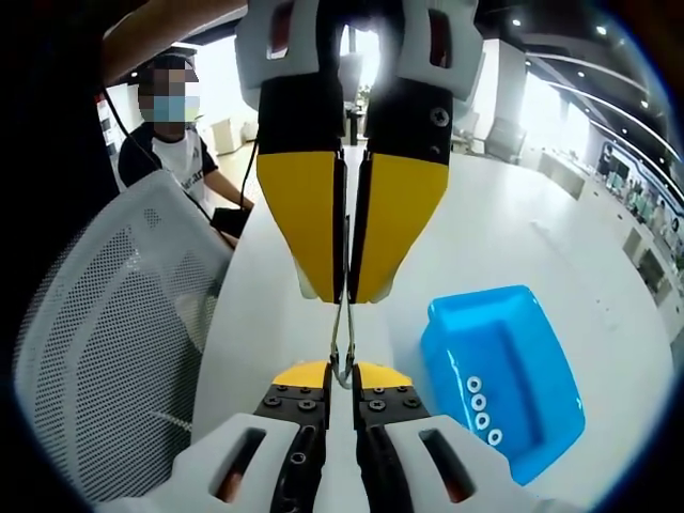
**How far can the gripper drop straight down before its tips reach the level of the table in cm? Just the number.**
5.7

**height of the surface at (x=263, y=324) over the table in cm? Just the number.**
0.0

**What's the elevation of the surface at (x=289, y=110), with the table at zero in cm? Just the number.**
18.3

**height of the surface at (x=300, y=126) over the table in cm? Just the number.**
17.9

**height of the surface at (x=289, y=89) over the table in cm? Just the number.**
18.9

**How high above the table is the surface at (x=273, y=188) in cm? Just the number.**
16.4

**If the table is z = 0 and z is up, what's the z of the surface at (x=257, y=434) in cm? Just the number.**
11.4

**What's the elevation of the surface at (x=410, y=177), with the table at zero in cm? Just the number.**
16.7

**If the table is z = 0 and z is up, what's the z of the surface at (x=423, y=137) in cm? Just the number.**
17.7

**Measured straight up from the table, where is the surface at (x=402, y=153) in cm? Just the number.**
17.2

